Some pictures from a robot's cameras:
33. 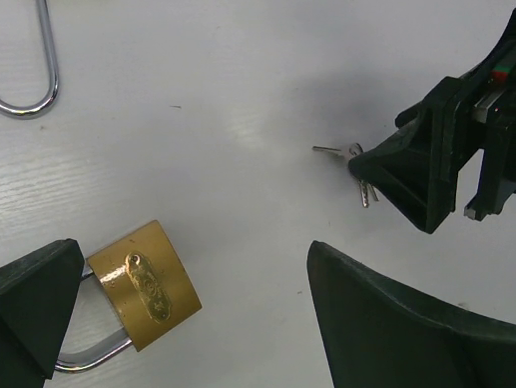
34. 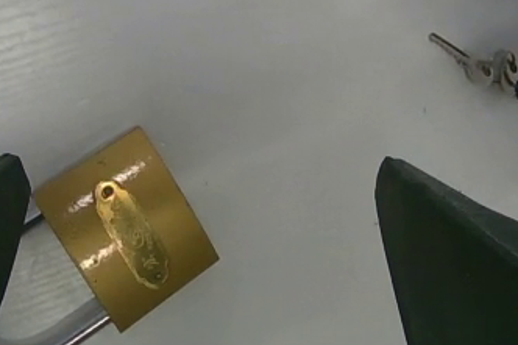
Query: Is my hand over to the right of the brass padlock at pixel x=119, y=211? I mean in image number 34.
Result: Yes
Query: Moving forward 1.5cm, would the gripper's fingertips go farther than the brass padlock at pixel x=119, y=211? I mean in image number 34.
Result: No
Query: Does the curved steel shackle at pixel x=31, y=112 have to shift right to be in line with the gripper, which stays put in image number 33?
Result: Yes
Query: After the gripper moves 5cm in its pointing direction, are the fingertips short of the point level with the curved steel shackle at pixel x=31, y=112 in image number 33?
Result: Yes
